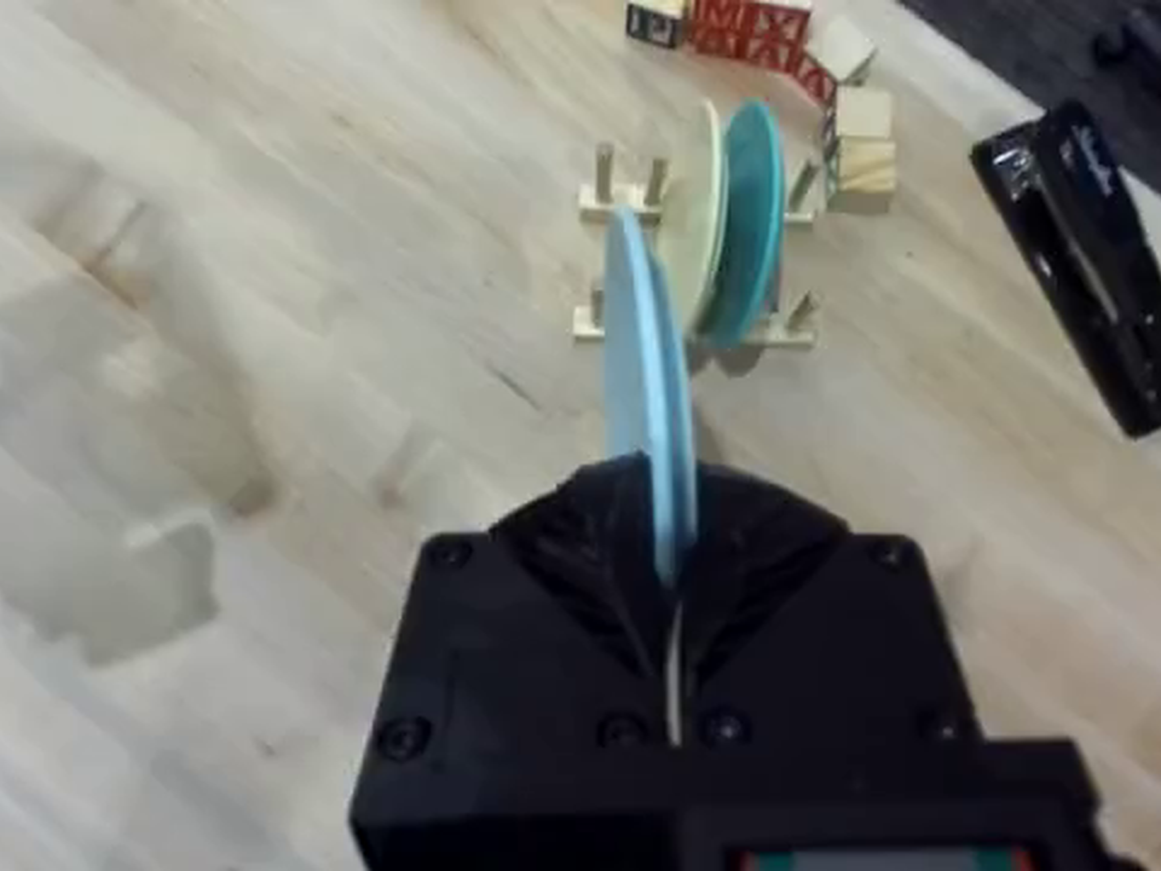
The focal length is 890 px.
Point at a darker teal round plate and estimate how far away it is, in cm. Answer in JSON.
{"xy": [760, 187], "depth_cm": 38.4}
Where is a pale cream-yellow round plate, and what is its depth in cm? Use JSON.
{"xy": [714, 214], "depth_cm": 37.3}
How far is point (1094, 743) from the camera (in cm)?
45.3
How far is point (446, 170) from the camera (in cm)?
48.1
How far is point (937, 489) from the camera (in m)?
0.47
